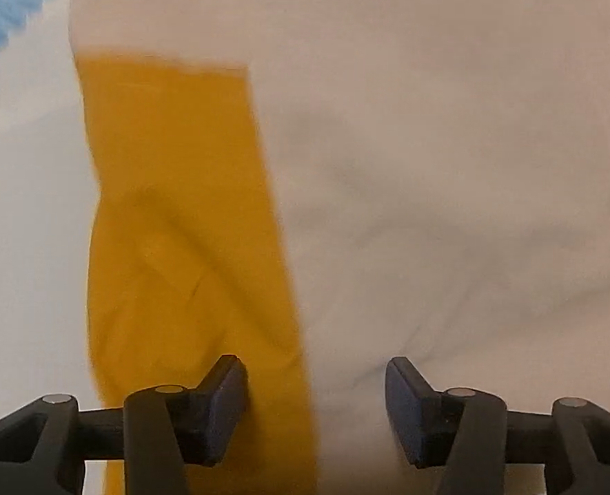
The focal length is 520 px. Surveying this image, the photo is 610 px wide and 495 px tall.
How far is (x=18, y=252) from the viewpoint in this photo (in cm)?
23.2

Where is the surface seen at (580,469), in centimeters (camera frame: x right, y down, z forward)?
(4.3, 3.5, 6.6)

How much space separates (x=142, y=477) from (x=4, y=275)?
8.05 inches

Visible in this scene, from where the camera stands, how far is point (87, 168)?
0.809 ft

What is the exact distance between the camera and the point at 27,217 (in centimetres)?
23.9

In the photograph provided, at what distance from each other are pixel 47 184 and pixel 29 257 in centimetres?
4.1

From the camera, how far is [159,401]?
3.90 inches

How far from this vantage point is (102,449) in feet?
0.285

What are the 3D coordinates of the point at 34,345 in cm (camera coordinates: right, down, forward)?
(-12.7, 4.6, 21.3)

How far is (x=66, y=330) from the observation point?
215mm

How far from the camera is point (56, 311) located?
21.9 cm

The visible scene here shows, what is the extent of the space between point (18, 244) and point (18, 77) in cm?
12.3

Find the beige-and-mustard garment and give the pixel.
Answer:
(505, 142)

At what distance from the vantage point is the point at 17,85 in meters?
0.277
